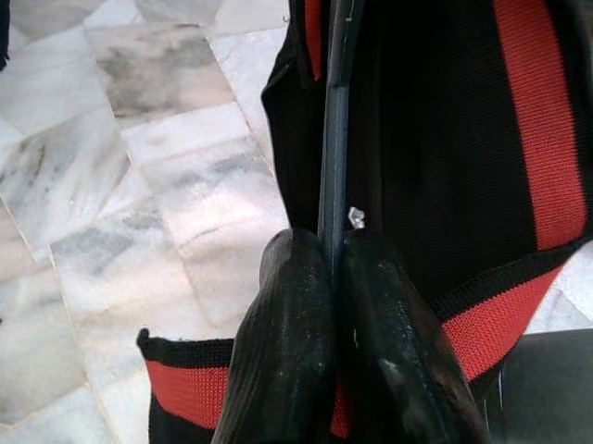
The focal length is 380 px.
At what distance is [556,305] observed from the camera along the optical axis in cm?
79.5

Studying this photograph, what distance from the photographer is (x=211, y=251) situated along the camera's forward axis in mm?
877

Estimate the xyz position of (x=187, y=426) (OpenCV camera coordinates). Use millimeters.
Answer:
(-27, 49, 89)

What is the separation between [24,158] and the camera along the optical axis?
3.181 feet

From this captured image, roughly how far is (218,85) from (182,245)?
1.522ft

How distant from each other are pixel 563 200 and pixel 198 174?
918mm

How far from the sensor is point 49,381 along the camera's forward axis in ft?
2.596

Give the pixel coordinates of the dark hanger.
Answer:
[334,140]

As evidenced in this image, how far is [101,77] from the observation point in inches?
41.17

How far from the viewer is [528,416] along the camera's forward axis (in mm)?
195

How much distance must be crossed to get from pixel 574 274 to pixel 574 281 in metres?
0.017

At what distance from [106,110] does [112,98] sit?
41mm

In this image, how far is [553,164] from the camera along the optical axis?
91mm

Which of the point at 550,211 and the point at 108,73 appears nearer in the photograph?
the point at 550,211

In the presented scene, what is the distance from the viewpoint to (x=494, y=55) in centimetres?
9.5

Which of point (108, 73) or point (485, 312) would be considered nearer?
point (485, 312)

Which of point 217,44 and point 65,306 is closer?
point 65,306

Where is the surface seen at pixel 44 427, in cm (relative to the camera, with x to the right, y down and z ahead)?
(-52.4, 42.7, 76.2)
